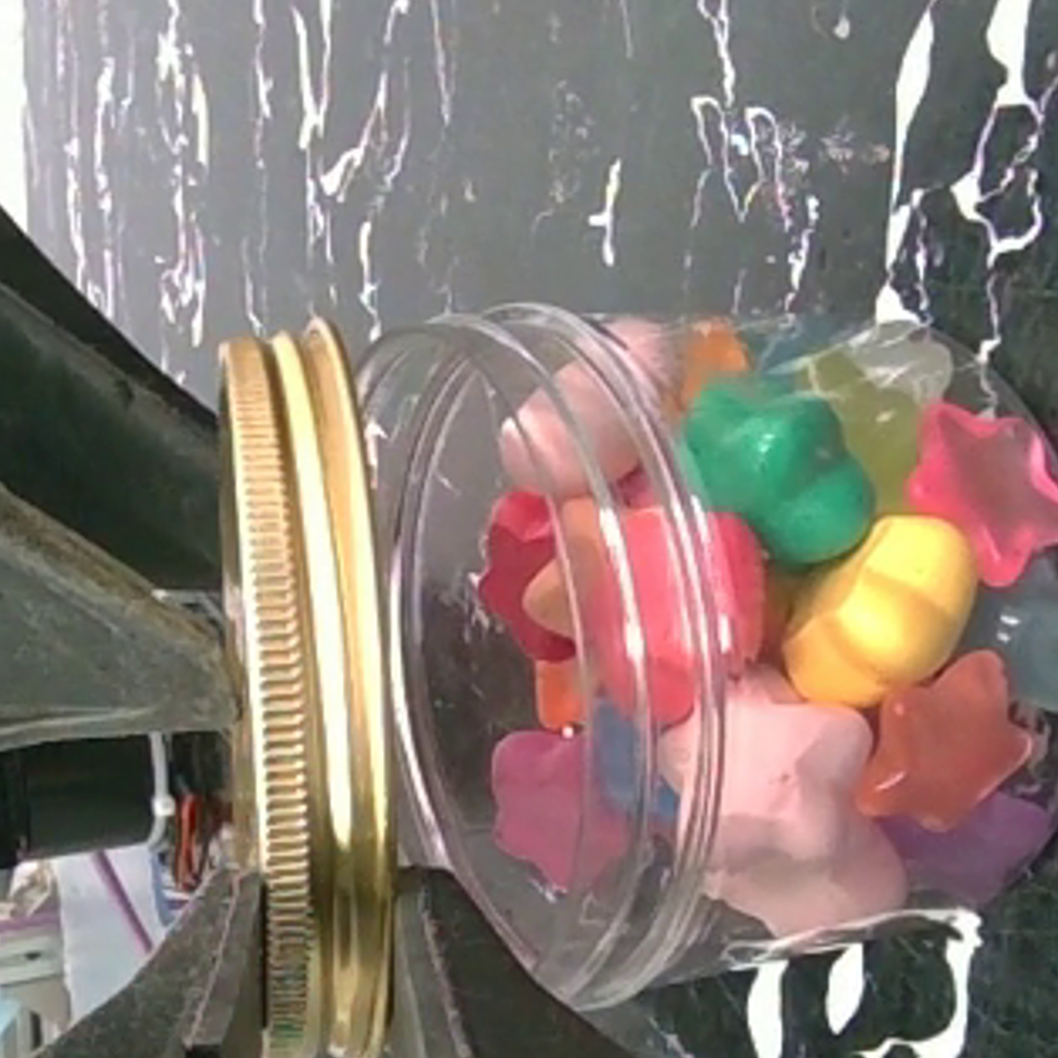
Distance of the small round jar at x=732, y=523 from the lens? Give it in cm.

I'd say 14.8 cm.

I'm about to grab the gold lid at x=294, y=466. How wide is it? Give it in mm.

13 mm, roughly.

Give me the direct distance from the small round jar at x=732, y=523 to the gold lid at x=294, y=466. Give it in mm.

About 46 mm apart.

